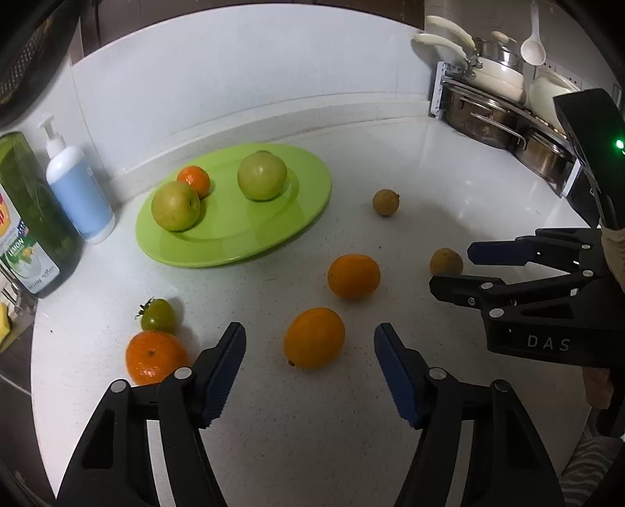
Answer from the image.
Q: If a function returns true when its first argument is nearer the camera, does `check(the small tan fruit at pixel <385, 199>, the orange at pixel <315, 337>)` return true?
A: No.
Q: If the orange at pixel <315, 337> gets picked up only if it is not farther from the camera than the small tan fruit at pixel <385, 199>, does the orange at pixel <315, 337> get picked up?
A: Yes.
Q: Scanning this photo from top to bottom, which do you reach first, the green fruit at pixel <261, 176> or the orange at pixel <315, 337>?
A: The green fruit.
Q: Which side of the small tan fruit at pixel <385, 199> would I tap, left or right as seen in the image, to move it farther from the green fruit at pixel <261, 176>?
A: Left.
